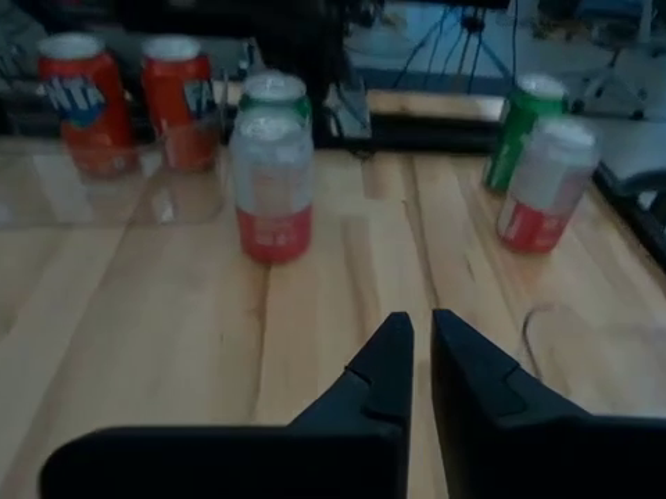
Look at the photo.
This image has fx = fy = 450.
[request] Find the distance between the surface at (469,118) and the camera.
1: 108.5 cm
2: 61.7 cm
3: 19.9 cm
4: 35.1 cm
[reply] 2
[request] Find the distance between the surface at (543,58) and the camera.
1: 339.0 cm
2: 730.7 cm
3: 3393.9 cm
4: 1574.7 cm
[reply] 1
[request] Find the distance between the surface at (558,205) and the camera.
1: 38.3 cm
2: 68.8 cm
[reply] 1
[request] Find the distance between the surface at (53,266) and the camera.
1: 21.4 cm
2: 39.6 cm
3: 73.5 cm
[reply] 2
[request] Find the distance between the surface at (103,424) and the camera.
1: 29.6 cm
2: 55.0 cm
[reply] 1
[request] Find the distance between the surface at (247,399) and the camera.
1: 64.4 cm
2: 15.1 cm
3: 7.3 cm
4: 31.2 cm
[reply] 4
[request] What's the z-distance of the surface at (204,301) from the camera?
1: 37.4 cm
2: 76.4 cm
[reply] 1
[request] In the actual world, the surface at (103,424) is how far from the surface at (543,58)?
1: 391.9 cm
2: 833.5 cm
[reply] 1
